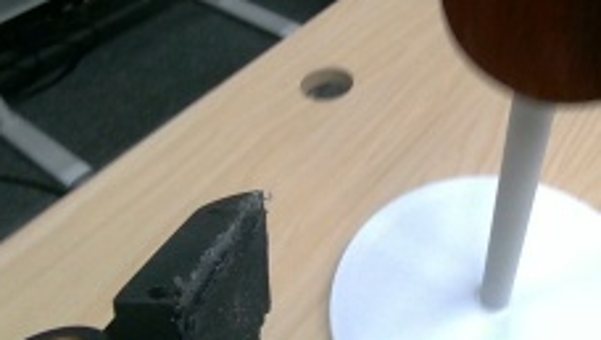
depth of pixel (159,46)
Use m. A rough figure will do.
Roughly 1.91 metres.
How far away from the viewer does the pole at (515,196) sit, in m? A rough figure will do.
Roughly 0.28 metres.
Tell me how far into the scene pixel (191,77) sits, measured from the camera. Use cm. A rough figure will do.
Roughly 176 centimetres.
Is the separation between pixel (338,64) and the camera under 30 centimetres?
Nope.
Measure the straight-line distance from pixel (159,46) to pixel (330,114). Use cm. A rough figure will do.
Roughly 151 centimetres.
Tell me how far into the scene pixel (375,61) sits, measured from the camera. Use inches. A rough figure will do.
Roughly 22 inches.
